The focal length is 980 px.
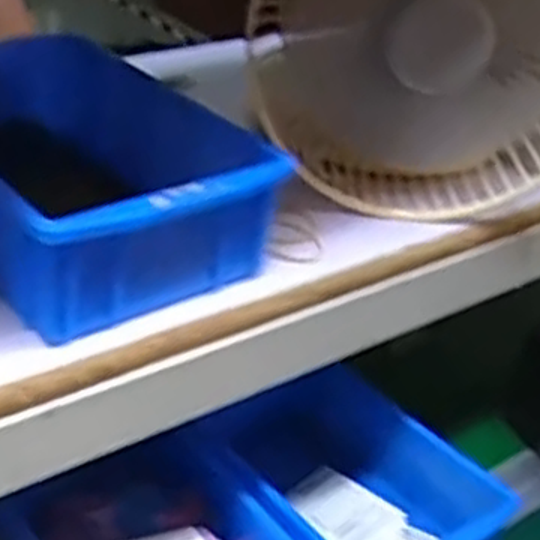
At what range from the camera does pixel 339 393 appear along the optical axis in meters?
0.673

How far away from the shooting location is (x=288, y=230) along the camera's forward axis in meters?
0.525

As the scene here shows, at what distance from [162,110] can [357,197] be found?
0.391 feet

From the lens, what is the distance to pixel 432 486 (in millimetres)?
648

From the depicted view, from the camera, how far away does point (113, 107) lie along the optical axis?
529mm

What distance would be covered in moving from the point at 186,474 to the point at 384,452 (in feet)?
0.468

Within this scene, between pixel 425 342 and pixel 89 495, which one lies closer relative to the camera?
pixel 89 495

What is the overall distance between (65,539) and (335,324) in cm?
22.1

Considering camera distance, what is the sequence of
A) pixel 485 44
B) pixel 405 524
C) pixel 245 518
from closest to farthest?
pixel 485 44, pixel 245 518, pixel 405 524

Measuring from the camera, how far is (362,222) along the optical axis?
53.7 centimetres

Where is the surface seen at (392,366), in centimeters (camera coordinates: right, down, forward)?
(11.6, 9.2, 92.8)

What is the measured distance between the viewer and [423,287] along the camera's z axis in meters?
0.628

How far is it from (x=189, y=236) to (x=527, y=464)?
42.4 centimetres

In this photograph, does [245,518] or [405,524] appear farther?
[405,524]

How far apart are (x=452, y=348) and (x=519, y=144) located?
1.193ft

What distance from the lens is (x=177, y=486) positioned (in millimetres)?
605

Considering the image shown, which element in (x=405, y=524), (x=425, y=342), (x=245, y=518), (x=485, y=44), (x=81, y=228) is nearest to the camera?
(x=81, y=228)

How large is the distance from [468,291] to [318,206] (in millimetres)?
138

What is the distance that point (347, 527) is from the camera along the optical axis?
2.067ft

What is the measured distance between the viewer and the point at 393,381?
3.070ft

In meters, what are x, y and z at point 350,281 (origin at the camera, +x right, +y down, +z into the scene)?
(0.041, 0.006, 0.503)

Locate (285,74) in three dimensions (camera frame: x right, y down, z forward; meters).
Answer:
(0.009, -0.109, 0.545)

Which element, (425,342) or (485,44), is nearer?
(485,44)
